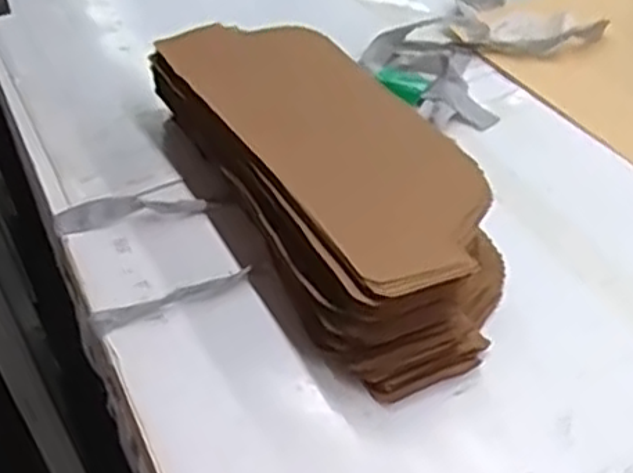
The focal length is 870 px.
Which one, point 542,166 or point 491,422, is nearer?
point 491,422

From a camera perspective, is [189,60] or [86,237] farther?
[189,60]

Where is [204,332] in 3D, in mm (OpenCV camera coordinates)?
(-80, 68, 626)

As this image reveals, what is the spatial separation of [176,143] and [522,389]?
41.9 centimetres

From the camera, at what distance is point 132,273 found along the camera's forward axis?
0.676 metres

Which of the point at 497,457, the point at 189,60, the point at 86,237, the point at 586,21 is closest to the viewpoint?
the point at 497,457

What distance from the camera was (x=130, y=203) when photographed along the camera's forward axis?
716mm

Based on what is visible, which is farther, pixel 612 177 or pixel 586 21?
pixel 586 21

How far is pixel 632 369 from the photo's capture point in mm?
565

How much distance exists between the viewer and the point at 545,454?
20.64 inches

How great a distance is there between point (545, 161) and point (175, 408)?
368 millimetres

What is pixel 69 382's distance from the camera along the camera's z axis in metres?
1.462

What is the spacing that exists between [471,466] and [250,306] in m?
0.198

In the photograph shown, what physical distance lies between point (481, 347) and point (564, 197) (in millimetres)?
180

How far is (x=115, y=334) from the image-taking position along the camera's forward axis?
0.626m

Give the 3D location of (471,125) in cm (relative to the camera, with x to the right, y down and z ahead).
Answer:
(14.0, -10.1, 78.0)

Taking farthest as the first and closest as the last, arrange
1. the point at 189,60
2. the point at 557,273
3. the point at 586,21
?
the point at 586,21, the point at 189,60, the point at 557,273

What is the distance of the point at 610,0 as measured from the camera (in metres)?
0.929

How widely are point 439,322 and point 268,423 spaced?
0.130 m

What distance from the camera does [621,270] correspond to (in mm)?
640

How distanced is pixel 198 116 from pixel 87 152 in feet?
0.338

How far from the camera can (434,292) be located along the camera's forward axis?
22.92 inches

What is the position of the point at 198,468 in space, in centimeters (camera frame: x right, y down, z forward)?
(-7.4, 14.5, 55.8)
